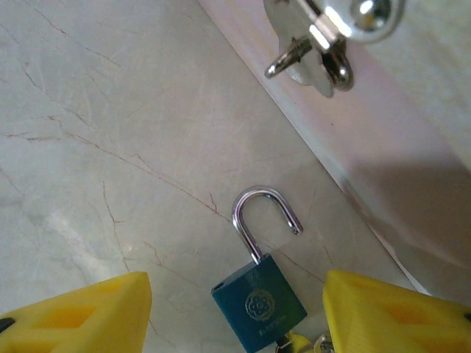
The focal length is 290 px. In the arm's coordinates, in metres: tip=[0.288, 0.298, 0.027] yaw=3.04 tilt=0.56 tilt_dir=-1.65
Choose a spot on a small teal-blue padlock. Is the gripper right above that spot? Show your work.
Small teal-blue padlock: pixel (259, 310)
Where the gripper would land: (236, 281)
Gap right in the image ≈ 0.008 m
Gap up in the image ≈ -0.009 m
Image right, in the arm's axes = (cos(yaw), sin(yaw)) = (cos(3.04), sin(3.04)) = (-0.995, 0.101)
Image up, in the arm's axes = (-sin(yaw), cos(yaw)) = (-0.101, -0.995)
Move = gap right · image right + gap up · image up = 0.008 · (-0.995, 0.101) + (-0.009) · (-0.101, -0.995) = (-0.007, 0.010) m
Goal = tip + move = (0.288, 0.298) + (-0.007, 0.010) = (0.281, 0.308) m
Length of the move = √((-0.007)² + 0.010²) = 0.012 m
Lined up (within 0.02 m)? 0.012 < 0.02, so yes
